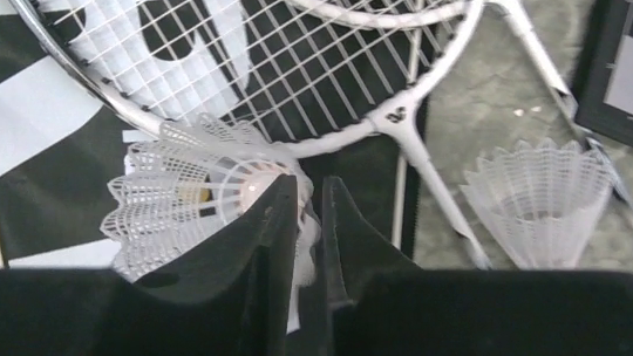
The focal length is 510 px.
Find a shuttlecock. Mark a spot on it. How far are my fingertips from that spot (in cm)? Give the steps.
Where the fingertips would meet: pixel (307, 187), depth ≈ 14.9 cm
Shuttlecock: pixel (536, 190), depth ≈ 25.6 cm
Ahead = object depth − fingertip depth = 25.6 − 14.9 = 10.7 cm
Right of the fingertips ≈ 11.1 cm
Down from the fingertips ≈ 1.5 cm
Total distance = √(ahead² + right² + down²) = √(10.7² + 11.1² + 1.5²) = 15.5 cm
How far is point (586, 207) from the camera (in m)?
0.221
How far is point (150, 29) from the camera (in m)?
0.200
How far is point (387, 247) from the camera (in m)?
0.091
